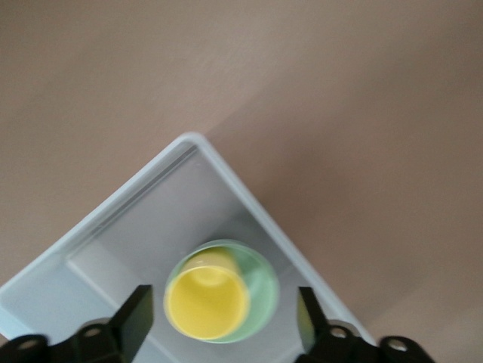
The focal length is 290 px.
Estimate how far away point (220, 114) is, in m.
0.327
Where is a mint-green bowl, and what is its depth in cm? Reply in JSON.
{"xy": [260, 286], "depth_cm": 35.0}
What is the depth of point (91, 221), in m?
0.331
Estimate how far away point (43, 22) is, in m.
0.296
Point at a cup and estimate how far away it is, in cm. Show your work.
Location: (207, 302)
Opposite edges: (168, 316), (242, 278)
Size in pixels = √((242 − 168)² + (316 − 278)²) = 83 px
Physical size ≈ 8.1 cm
Depth = focal length × physical size / size in pixels = 290 × 8.1 / 83 = 28.3 cm
